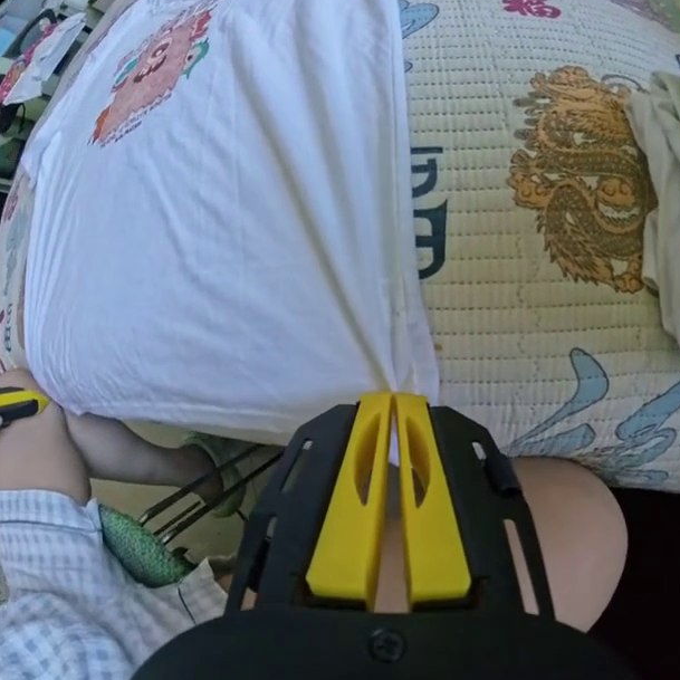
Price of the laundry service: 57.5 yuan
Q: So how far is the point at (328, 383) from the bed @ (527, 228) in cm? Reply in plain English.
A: Best guess: 15.1 cm.
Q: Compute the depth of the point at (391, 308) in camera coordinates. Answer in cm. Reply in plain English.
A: Roughly 18.1 cm from the viewpoint.
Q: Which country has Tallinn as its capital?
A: Tallinn is the capital of Estonia.
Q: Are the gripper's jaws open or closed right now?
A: The gripper is closed, with its tips together on the fabric.
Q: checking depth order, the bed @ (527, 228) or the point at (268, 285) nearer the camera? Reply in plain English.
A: The bed @ (527, 228) is nearer the lens.
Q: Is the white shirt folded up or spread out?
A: Spread out
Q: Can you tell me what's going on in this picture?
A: A black and yellow gripper is at the edge of a white T-shirt laid on a quilted, dragon-patterned cover, with a person's bare legs and blue checked clothing visible below.
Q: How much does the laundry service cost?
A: 57.5 yuan
